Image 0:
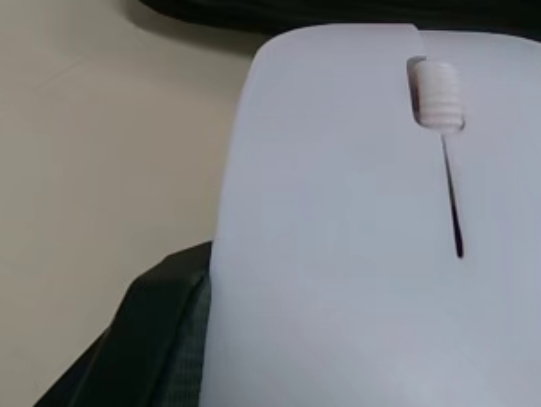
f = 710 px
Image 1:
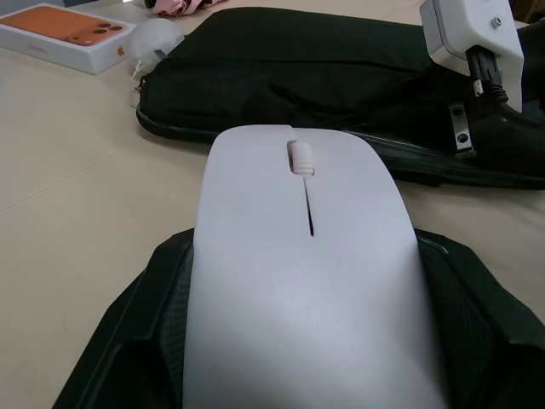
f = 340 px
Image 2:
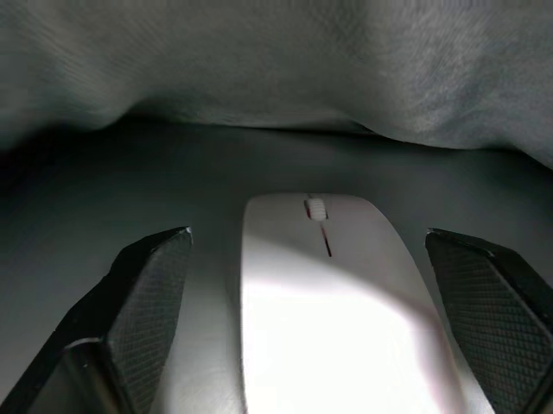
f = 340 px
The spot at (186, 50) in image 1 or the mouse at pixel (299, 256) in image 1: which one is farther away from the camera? the spot at (186, 50) in image 1
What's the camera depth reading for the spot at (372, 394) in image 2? 82 millimetres
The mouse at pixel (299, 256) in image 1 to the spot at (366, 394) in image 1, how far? 29 millimetres
